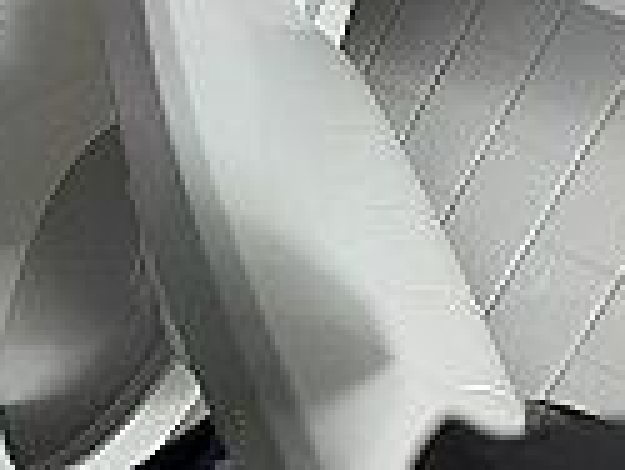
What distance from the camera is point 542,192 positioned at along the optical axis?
42.8cm

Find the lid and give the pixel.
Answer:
(312, 252)

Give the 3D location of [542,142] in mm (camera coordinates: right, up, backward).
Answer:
(216, 87, -430)

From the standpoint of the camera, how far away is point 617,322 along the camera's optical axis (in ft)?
1.35

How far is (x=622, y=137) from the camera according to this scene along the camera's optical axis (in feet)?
1.32

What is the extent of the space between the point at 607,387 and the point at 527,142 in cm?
24.6

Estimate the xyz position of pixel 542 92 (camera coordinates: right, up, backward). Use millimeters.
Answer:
(217, 134, -433)

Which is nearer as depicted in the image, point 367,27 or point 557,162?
point 557,162

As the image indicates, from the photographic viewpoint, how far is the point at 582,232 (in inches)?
16.28

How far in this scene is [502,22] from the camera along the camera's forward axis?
456 mm

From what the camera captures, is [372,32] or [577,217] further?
[372,32]

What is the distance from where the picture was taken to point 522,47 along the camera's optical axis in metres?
0.45

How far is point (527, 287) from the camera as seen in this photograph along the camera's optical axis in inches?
17.68

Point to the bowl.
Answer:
[72, 302]

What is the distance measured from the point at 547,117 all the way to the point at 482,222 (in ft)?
0.37

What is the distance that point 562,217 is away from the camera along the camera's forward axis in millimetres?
421

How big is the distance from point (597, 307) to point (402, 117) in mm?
266

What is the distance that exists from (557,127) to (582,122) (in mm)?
20
